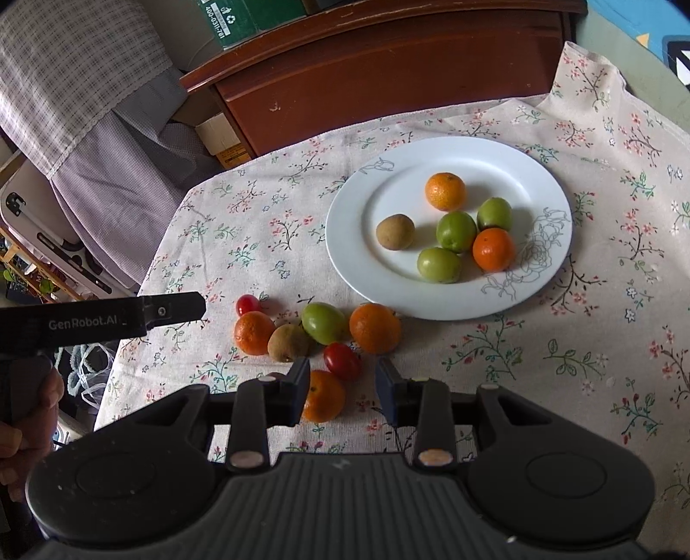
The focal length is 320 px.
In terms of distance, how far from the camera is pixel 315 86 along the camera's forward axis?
12.74 inches

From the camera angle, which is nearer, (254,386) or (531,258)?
(254,386)

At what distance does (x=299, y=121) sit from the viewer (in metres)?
0.36

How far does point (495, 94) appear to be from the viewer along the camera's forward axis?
30.2 cm

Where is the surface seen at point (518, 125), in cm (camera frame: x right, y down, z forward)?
(19.9, -18.5, 28.5)

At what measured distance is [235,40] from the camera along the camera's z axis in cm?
26.4

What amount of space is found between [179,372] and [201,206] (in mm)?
245

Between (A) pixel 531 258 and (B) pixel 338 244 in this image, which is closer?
(A) pixel 531 258

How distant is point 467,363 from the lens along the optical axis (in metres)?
0.18

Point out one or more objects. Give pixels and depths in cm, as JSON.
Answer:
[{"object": "white plate", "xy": [345, 241], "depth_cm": 25.6}, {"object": "green fruit", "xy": [324, 322], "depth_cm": 20.9}, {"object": "tomato", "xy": [342, 361], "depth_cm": 19.4}, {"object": "brown fruit", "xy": [287, 342], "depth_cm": 21.2}]

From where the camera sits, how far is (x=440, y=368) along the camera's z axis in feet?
0.61

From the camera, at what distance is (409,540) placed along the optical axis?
0.04m

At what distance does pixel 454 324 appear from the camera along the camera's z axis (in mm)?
194

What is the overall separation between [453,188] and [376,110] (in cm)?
18.8

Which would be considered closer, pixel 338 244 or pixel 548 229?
pixel 548 229

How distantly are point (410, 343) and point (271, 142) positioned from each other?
0.33m

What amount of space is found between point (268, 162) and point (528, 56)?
35.8 centimetres

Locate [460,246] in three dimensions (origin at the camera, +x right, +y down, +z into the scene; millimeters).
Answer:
(80, -29, 205)
